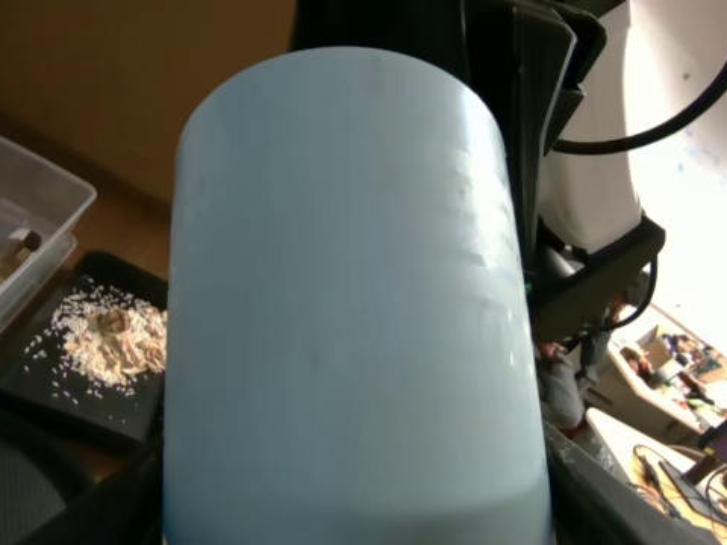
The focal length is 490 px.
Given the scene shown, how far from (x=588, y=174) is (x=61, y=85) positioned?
89.7cm

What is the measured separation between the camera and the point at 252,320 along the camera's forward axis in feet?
0.233

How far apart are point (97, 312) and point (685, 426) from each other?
341.1 centimetres

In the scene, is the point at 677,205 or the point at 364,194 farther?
the point at 677,205

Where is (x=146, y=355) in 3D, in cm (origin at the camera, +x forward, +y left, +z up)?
(63.0, 28.1, -10.6)

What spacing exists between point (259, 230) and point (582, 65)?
0.155 metres

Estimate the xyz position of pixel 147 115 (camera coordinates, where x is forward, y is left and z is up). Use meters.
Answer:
(0.875, 0.388, 0.281)

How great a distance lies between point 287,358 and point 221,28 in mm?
883

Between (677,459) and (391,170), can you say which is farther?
(677,459)

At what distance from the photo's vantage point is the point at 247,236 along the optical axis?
0.075m

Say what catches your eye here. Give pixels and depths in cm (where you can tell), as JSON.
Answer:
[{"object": "clear rectangular plastic tub", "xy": [28, 189]}, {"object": "flat black rectangular tray", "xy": [28, 386], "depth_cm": 50.4}]

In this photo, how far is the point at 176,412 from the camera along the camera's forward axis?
76 millimetres

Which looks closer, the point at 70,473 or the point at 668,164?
the point at 70,473

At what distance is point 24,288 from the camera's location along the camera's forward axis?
0.577 meters

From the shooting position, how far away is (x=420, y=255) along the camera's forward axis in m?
0.074

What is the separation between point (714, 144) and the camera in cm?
240.8

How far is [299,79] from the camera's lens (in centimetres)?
8.0

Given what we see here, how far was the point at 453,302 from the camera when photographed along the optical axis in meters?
0.074
